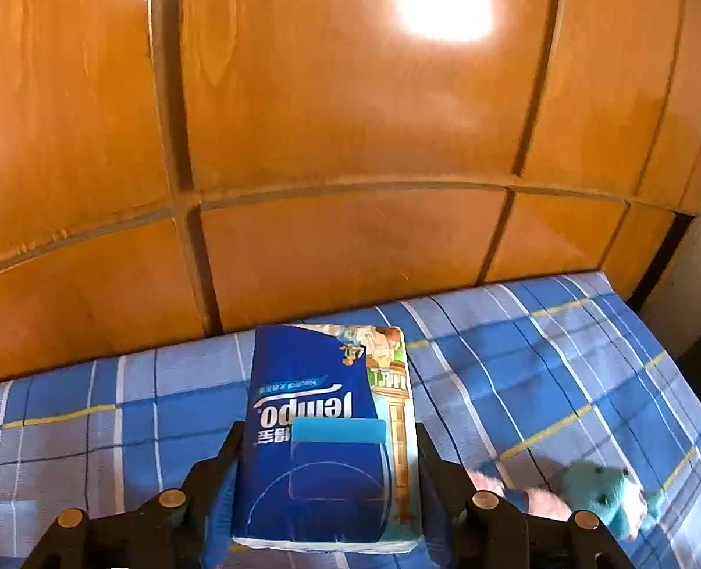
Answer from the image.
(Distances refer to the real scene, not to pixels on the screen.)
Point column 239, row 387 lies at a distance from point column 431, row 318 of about 241 mm.
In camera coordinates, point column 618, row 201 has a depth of 531 mm.
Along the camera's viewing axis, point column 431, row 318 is 433 mm out.
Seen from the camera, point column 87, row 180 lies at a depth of 236 mm.
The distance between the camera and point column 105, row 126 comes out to 217 mm.
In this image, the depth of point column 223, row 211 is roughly 313 mm.
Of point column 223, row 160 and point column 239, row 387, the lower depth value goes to point column 223, row 160.
